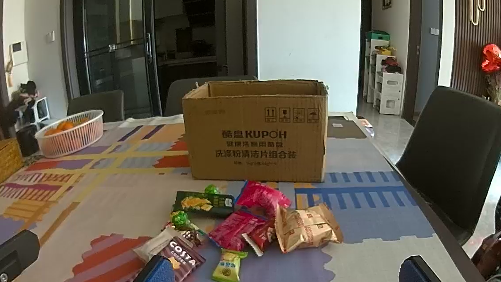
Compared with the gold biscuit bag seen at (304, 227), the pink basket seen at (62, 143) is, in distance from the camera, farther.
To reach the pink basket seen at (62, 143), the cardboard box seen at (247, 129) would have to move horizontally in the image, toward the left.
Moving the pink basket seen at (62, 143) over to the gold biscuit bag seen at (304, 227) requires a horizontal shift in the frame to the right.
The answer for where the gold biscuit bag seen at (304, 227) is vertically in the image relative to the pink basket seen at (62, 143) is down.
